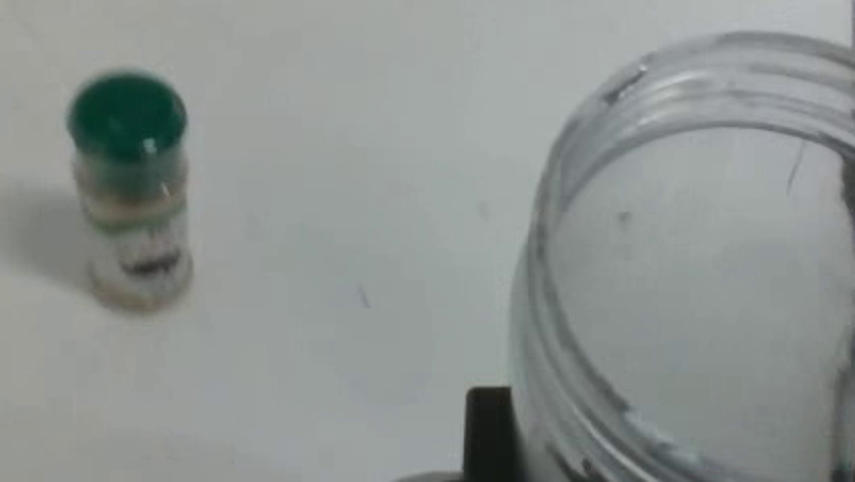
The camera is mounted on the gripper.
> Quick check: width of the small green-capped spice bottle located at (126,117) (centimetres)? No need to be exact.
3 cm.
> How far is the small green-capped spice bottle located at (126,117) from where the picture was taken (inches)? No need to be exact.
15 in.
